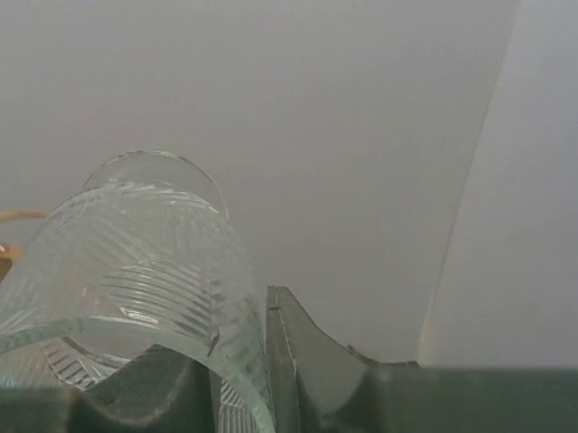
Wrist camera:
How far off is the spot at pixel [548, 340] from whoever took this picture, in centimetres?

54.4 cm.

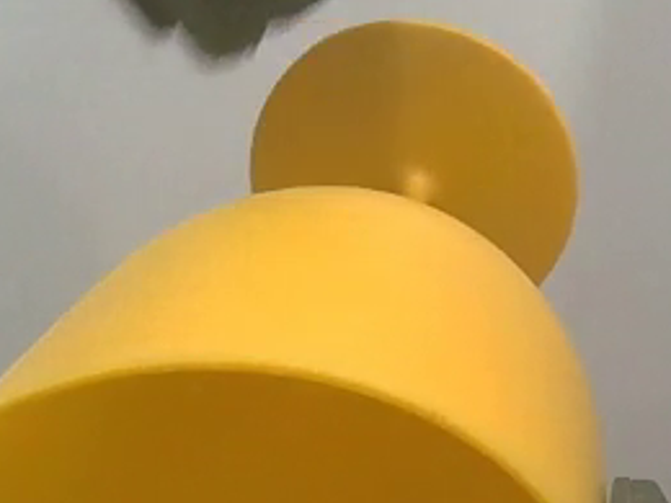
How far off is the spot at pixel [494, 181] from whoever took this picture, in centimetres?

25.5 cm.

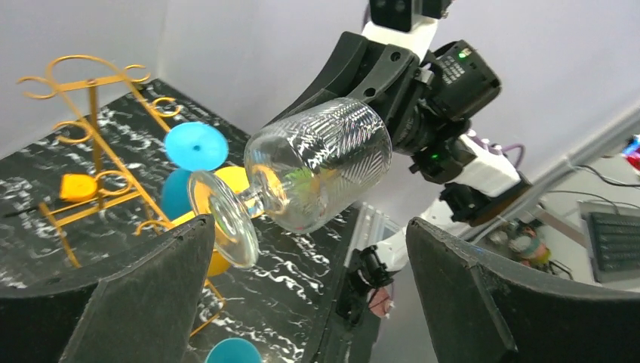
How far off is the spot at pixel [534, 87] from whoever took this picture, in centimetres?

68.0 cm.

